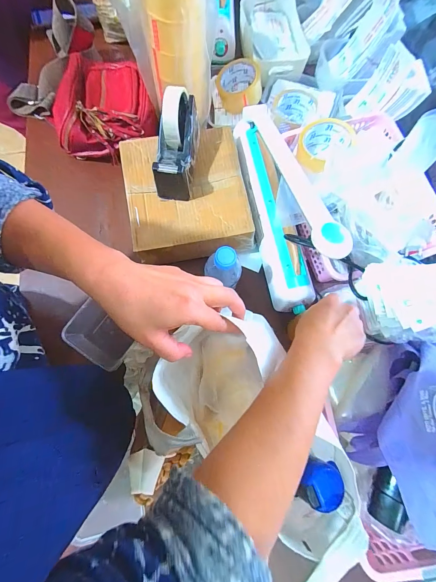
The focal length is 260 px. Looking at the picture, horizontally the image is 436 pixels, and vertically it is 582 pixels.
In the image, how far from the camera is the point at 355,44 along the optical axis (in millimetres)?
579

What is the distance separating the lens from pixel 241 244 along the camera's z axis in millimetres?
496

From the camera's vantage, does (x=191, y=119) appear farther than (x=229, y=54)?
No

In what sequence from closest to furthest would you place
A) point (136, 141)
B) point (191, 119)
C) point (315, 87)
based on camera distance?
1. point (191, 119)
2. point (136, 141)
3. point (315, 87)

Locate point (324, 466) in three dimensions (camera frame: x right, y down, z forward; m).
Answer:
(0.105, 0.174, 0.259)

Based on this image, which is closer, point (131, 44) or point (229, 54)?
point (131, 44)

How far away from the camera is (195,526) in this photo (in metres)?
0.155

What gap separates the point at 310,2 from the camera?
0.635 metres

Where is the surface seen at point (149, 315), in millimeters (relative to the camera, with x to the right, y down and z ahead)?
(-59, 21, 224)

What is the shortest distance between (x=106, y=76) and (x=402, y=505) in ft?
3.023

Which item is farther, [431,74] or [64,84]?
[431,74]

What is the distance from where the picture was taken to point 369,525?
0.404 m

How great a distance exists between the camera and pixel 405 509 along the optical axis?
35.5cm

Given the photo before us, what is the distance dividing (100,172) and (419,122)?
24.07 inches

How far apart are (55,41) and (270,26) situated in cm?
52.4

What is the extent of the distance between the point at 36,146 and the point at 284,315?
65.4 centimetres

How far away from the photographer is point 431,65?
0.891 m

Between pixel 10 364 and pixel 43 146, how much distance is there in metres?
0.570

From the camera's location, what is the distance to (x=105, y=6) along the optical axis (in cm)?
57.2

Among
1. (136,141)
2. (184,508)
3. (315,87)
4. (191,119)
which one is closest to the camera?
(184,508)

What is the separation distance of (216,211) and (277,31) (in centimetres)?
58.6

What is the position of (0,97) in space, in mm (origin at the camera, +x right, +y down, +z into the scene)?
(-624, -555, 748)

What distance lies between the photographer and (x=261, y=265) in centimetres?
54.0
